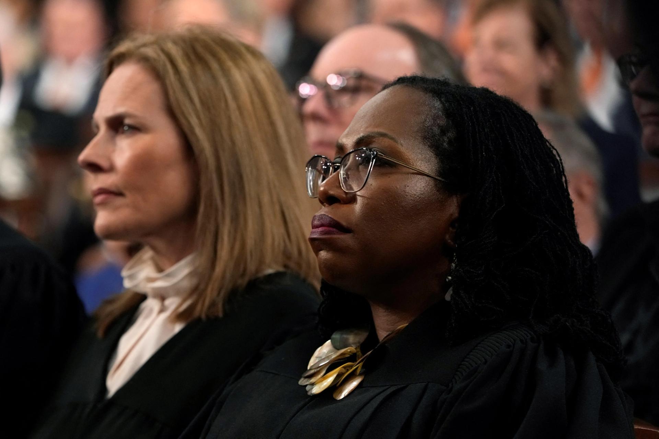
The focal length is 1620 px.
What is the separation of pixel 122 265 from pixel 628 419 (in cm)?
578

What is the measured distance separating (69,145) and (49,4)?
1350 mm

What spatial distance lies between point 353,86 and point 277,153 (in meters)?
1.51

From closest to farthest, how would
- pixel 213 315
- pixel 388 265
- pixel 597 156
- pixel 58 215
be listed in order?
pixel 388 265, pixel 213 315, pixel 597 156, pixel 58 215

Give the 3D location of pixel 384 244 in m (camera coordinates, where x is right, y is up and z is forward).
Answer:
(0.10, -0.05, 3.00)

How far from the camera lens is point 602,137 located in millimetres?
5621

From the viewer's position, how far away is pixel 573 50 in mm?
5863

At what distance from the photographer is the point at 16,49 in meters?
12.5

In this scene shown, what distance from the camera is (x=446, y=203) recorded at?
119 inches

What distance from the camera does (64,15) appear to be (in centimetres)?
1201

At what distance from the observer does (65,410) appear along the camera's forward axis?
447 centimetres

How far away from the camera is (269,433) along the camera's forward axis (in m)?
3.16

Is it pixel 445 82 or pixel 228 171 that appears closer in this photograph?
pixel 445 82

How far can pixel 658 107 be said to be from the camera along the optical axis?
173 inches

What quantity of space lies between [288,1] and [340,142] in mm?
5608

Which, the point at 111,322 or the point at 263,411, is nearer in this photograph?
the point at 263,411

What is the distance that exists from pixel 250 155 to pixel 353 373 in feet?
5.12

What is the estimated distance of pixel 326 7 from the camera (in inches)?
321

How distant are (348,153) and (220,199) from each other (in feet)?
4.87

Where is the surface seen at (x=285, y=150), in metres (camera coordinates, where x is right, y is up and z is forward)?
(-0.13, 0.20, 4.76)

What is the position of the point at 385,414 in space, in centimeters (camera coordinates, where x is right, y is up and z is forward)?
(10, -35, 286)

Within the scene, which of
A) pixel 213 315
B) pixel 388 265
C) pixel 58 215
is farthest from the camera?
pixel 58 215
